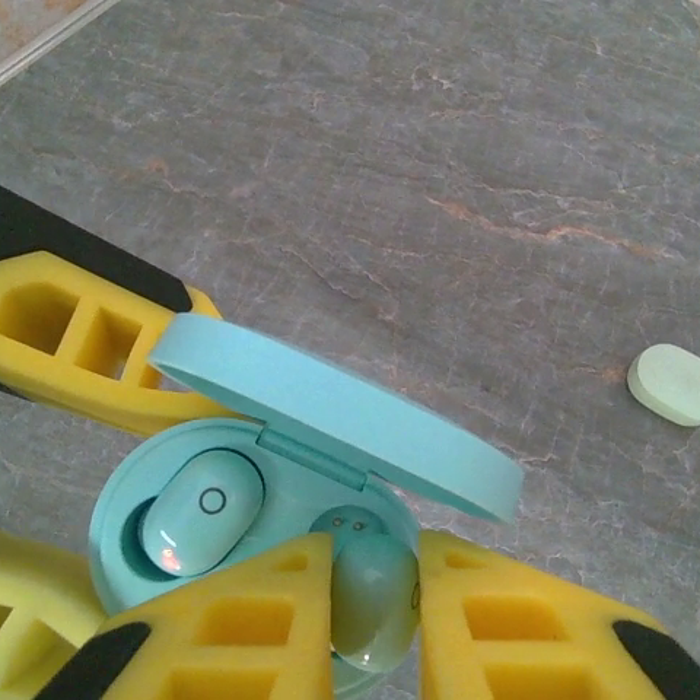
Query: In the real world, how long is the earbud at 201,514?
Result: 0.8 inches
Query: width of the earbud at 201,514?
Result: 0.6 inches
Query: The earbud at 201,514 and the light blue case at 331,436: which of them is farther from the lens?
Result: the earbud
